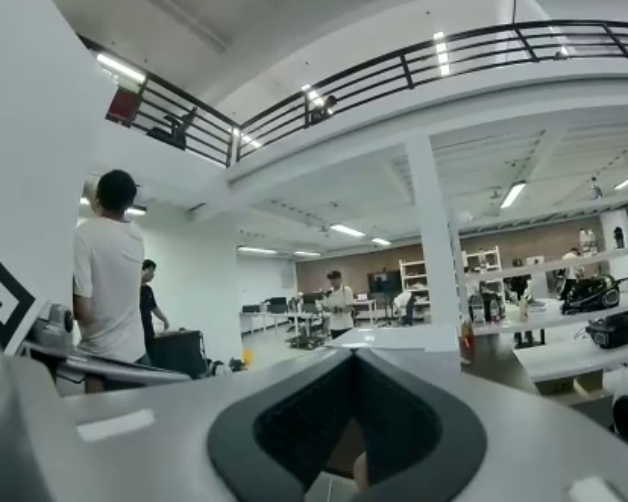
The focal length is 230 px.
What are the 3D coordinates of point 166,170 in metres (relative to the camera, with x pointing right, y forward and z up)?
(-1.738, 2.447, 0.900)

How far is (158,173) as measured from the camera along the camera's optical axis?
2.40m

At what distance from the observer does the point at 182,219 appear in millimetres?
3768

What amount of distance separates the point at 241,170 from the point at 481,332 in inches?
117.44

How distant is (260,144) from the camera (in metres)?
3.16

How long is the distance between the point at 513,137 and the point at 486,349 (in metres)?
2.35

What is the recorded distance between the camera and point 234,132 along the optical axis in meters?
3.37

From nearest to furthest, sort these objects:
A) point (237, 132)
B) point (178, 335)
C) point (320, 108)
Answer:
point (320, 108), point (178, 335), point (237, 132)

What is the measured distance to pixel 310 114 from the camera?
8.493ft

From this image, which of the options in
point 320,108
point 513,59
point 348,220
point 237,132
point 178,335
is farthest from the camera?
point 348,220

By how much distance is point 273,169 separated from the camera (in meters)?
2.56

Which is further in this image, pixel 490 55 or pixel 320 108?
pixel 320 108

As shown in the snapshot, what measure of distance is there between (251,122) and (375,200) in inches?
93.47

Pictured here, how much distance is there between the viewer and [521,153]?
2056mm

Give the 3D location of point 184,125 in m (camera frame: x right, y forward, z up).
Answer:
(-1.847, 2.833, 1.692)

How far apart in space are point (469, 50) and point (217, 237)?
470.9 cm

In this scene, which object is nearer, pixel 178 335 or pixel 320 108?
pixel 320 108

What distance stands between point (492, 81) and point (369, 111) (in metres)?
1.08

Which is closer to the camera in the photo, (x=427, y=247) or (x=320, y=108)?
(x=427, y=247)

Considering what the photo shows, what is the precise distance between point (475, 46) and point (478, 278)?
7.762 ft

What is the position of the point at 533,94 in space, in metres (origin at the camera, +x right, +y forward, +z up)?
(1.673, 1.080, 1.267)

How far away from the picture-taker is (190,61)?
11.296 feet

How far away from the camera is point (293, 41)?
281.2 centimetres
